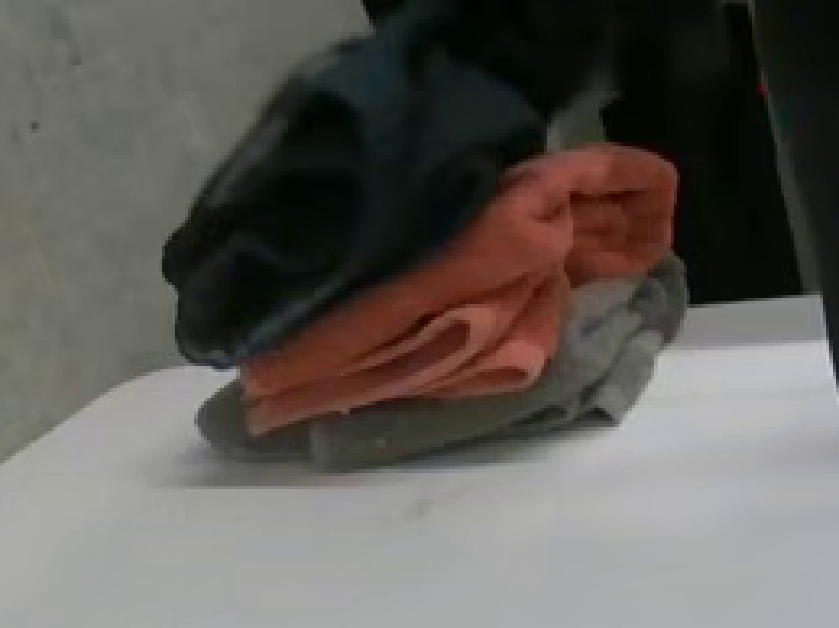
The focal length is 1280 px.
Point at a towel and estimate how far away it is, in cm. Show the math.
Position in the image: (464, 325)
Edge pixels: (433, 259), (526, 387)
Size in pixels = sqrt((526 - 433)^2 + (387 - 259)^2) = 158 px
Actual size: about 7.4 cm
Depth = focal length * actual size / size in pixels = 1280 * 7.4 / 158 = 59.9 cm
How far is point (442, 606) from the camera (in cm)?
51.6
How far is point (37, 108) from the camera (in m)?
0.96
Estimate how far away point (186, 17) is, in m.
1.11
